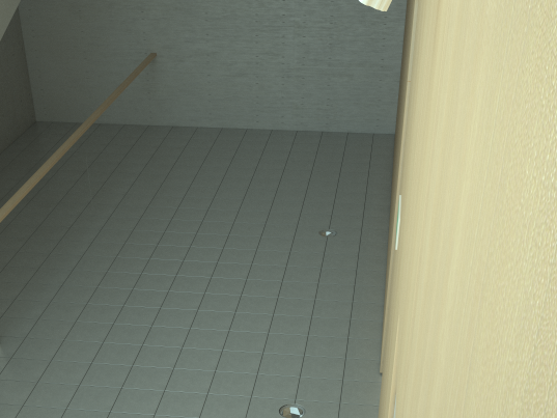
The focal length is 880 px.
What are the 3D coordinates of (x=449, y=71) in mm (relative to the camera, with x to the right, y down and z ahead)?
(274, -206, 1582)

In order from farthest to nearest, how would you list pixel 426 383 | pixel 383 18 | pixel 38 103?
1. pixel 38 103
2. pixel 383 18
3. pixel 426 383

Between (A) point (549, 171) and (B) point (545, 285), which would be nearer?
(B) point (545, 285)

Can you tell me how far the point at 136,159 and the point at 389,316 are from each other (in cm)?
692

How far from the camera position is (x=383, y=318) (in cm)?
737

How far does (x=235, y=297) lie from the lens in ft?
25.7

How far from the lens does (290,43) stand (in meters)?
11.9

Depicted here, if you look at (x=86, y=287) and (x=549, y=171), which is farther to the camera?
(x=86, y=287)

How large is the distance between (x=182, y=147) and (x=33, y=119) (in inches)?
89.3

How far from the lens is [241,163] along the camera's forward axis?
36.4ft

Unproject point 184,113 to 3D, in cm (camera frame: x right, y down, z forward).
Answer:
(-122, -114, 1236)

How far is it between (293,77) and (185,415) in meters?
6.65

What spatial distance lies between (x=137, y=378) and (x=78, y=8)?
262 inches

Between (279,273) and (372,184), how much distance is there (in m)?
2.52

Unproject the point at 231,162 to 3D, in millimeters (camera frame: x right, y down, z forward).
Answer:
(-550, -503, 11116)

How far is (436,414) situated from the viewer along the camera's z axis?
1097mm

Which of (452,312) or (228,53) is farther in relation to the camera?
(228,53)

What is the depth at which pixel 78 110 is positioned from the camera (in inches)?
493

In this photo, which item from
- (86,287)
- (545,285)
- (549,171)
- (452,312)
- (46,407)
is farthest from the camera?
(86,287)

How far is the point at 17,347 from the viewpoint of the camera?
6997mm

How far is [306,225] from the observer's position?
30.6ft

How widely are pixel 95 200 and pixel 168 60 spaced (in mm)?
2799

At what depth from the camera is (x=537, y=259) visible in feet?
1.71
